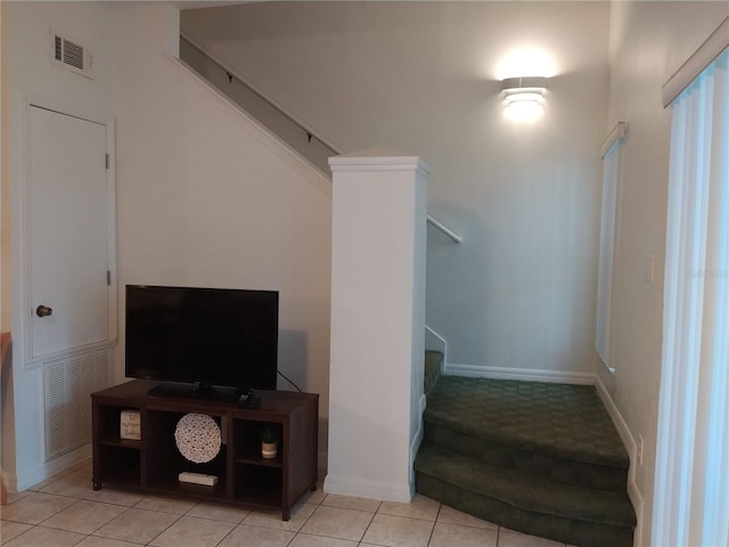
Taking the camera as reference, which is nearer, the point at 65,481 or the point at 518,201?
the point at 65,481

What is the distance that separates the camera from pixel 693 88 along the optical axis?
6.69 feet

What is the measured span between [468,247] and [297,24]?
2.05 m

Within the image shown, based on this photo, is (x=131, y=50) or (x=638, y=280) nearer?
(x=638, y=280)

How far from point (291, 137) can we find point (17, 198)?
197 centimetres

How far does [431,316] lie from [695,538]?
2373 millimetres

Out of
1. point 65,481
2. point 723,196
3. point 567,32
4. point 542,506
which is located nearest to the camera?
point 723,196

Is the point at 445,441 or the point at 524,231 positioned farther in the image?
the point at 524,231

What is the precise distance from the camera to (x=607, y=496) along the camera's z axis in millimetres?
2707

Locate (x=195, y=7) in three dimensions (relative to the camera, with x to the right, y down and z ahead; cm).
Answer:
(-104, -163, 364)

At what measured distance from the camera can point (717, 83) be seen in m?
1.86

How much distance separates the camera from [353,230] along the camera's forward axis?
119 inches

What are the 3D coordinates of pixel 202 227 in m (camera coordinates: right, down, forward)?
(-0.97, -0.28, 3.55)

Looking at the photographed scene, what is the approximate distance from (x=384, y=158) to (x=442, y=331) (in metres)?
1.64

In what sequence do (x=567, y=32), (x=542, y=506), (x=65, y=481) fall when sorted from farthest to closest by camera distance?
(x=567, y=32)
(x=65, y=481)
(x=542, y=506)

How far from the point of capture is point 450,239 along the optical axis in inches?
162

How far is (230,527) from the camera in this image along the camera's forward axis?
278 cm

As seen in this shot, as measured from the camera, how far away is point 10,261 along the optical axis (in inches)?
118

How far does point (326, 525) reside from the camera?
2.79 metres

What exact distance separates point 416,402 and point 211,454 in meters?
1.11

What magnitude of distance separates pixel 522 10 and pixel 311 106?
1579 millimetres

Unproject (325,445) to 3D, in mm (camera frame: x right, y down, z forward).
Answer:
(-231, 1010, 3490)

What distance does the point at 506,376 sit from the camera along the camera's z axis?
409 centimetres
